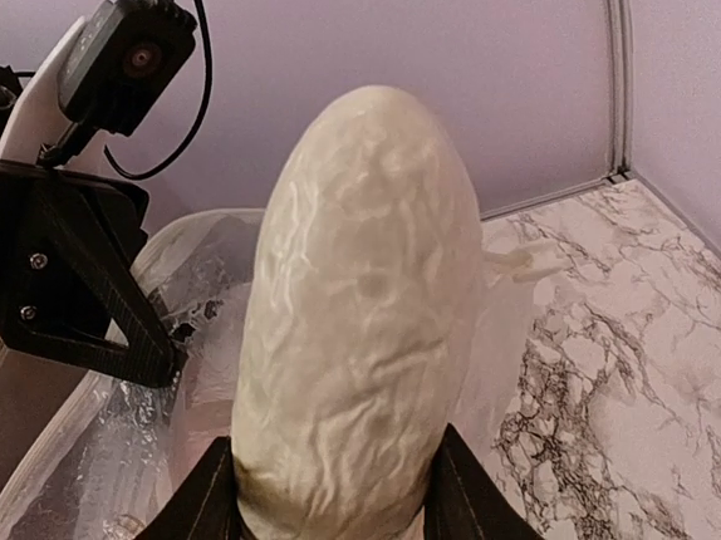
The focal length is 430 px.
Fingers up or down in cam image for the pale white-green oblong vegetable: up
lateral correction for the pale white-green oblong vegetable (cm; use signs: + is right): 0.7
